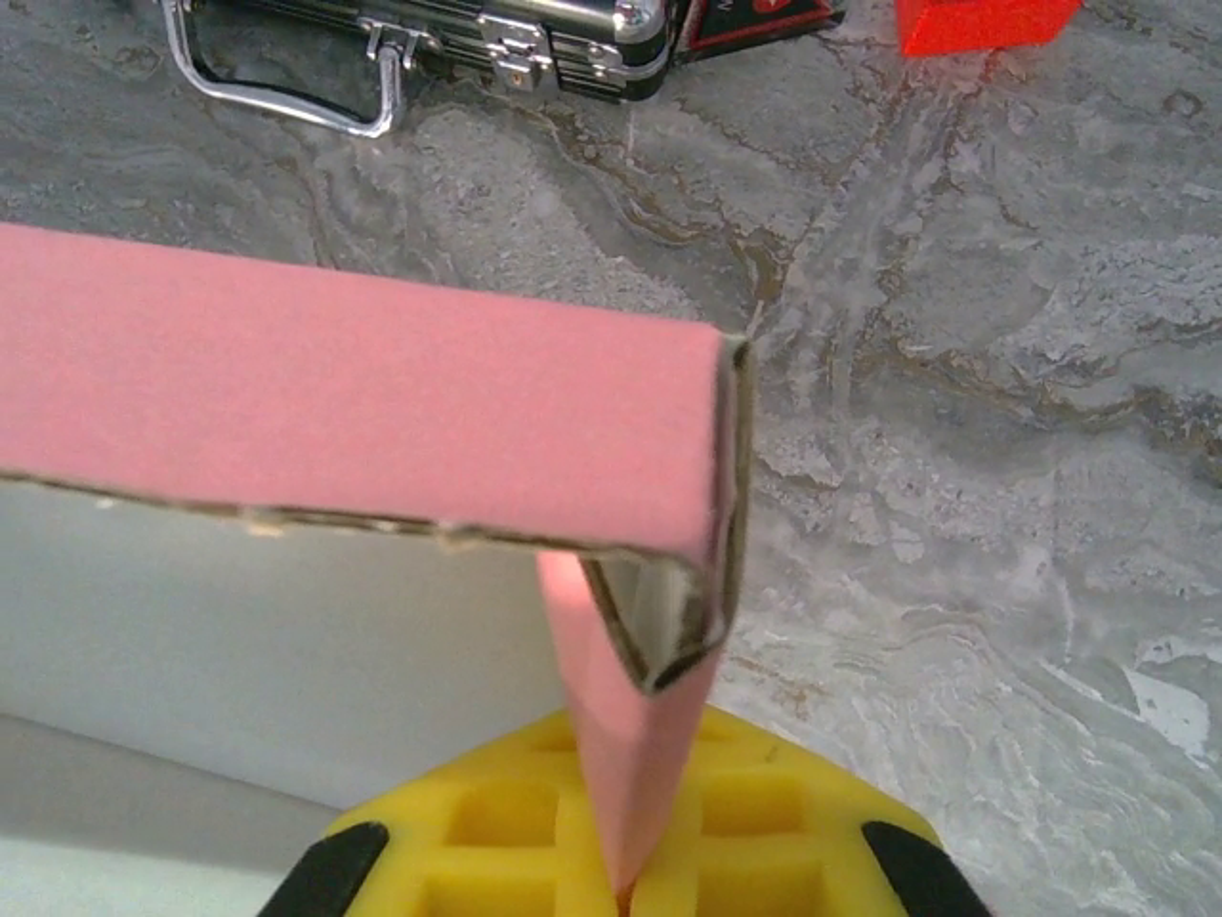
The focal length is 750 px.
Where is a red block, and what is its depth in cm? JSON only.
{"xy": [927, 29], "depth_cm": 28.7}
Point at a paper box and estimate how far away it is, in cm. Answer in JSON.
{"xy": [294, 488], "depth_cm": 4.7}
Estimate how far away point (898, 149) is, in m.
0.299
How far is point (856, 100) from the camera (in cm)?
30.3
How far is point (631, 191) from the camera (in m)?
0.305
